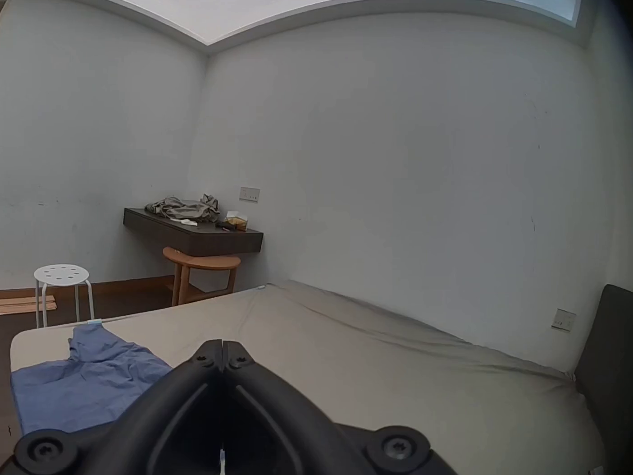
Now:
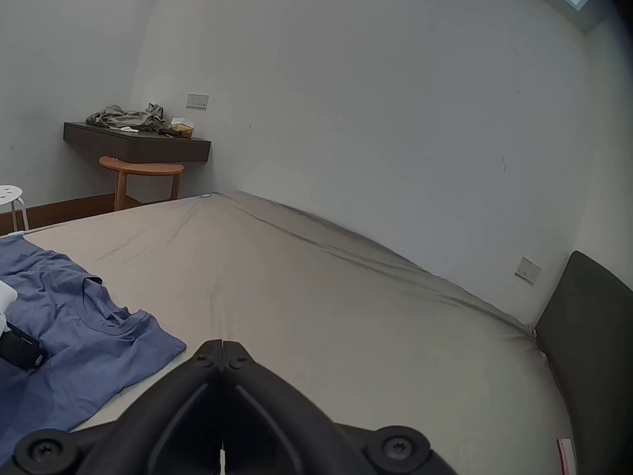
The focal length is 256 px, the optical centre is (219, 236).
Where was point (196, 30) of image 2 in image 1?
[244, 124]
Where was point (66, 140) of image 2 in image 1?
[125, 224]
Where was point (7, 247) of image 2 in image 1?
[89, 335]
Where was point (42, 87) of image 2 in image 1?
[104, 173]
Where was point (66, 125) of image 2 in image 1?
[127, 211]
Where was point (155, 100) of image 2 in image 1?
[209, 191]
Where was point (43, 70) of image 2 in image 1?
[105, 157]
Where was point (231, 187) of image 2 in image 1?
[283, 276]
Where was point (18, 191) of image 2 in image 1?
[84, 273]
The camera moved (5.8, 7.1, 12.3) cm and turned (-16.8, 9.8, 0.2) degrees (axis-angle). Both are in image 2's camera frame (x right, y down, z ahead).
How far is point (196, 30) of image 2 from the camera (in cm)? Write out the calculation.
In image 1: (244, 124)
Lens distortion: too large to triangulate
Estimated depth ≈ 142.6 cm
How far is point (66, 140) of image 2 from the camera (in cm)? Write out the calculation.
In image 1: (125, 224)
Lens distortion: too large to triangulate
Estimated depth ≈ 161.2 cm
